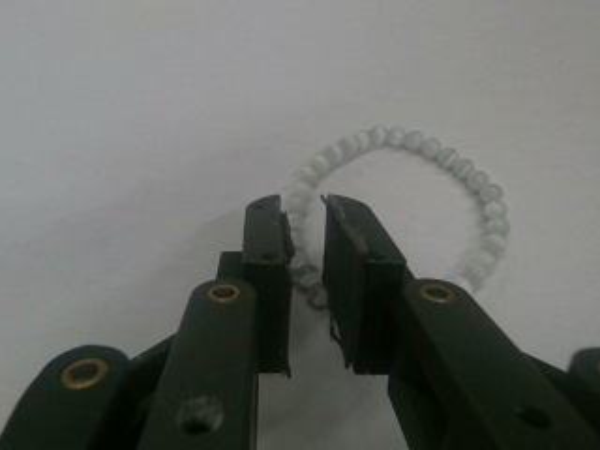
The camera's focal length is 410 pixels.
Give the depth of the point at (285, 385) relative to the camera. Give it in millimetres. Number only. 99
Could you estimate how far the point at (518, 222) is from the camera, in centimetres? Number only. 12.9
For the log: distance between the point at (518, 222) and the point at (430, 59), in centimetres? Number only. 7.5
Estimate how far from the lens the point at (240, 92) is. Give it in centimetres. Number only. 14.7
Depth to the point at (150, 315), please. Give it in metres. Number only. 0.104
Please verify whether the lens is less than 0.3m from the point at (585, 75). yes
